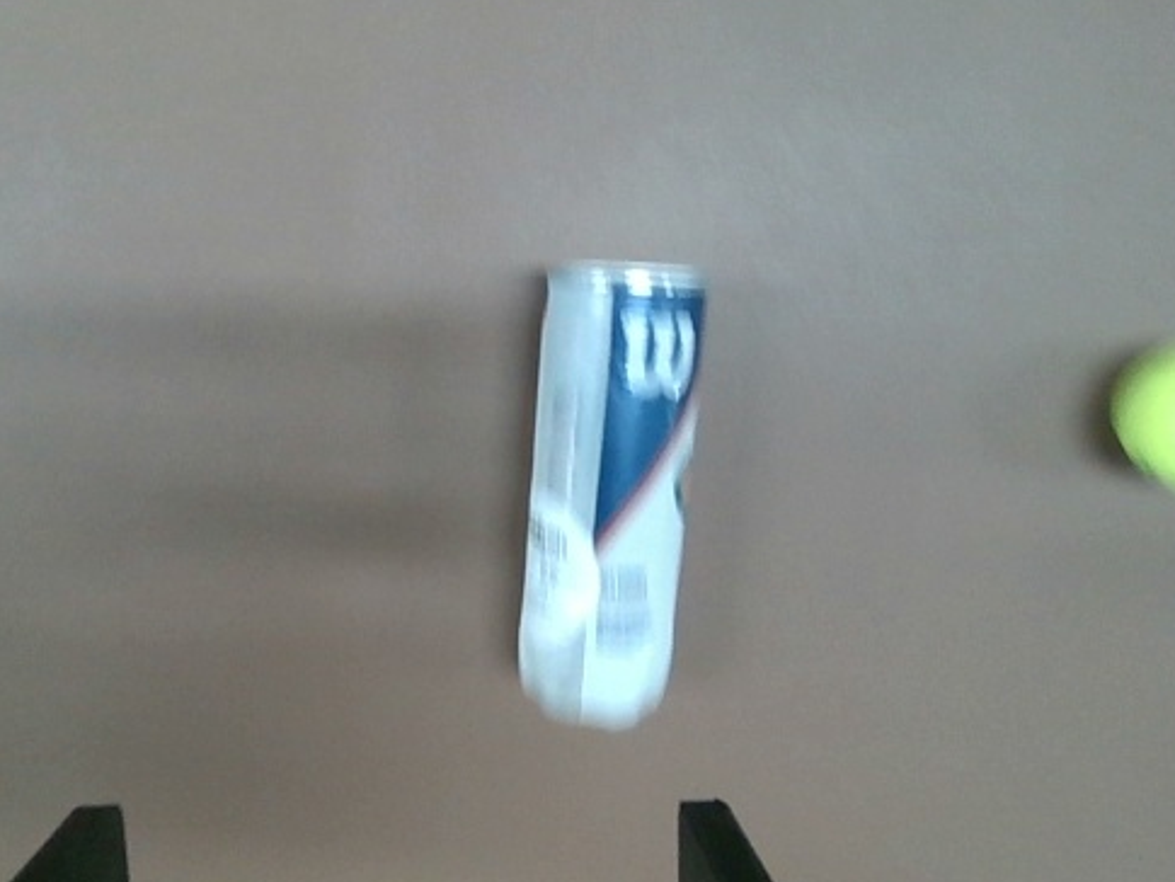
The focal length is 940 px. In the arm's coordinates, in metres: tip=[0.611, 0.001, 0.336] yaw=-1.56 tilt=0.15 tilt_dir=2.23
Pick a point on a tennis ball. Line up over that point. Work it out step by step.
Tennis ball: pixel (1173, 398)
Where the gripper would land: (513, 462)
Error right in the image ≈ 0.292 m
Error up in the image ≈ 0.041 m
Image right, in the arm's axes = (cos(yaw), sin(yaw)) = (cos(-1.56), sin(-1.56)) = (0.011, -1.000)
Image up, in the arm's axes = (-sin(yaw), cos(yaw)) = (1.000, 0.011)
Move = error right × image right + error up × image up = 0.292 × (0.011, -1.000) + 0.041 × (1.000, 0.011) = (0.044, -0.292) m
Goal = tip + move = (0.611, 0.001) + (0.044, -0.292) = (0.655, -0.291) m
Length of the move = √(0.044² + (-0.292)²) = 0.295 m
Lined up before the move (within 0.02 m)? 0.295 ≥ 0.02, so no
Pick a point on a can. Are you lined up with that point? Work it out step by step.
Can: pixel (623, 321)
Where the gripper would land: (513, 462)
Error right in the image ≈ 0.051 m
Error up in the image ≈ 0.075 m
Image right, in the arm's axes = (cos(yaw), sin(yaw)) = (cos(-1.56), sin(-1.56)) = (0.011, -1.000)
Image up, in the arm's axes = (-sin(yaw), cos(yaw)) = (1.000, 0.011)
Move = error right × image right + error up × image up = 0.051 × (0.011, -1.000) + 0.075 × (1.000, 0.011) = (0.076, -0.050) m
Goal = tip + move = (0.611, 0.001) + (0.076, -0.050) = (0.687, -0.049) m
Length of the move = √(0.076² + (-0.050)²) = 0.091 m
Lined up (within 0.02 m)? 0.091 ≥ 0.02, so no
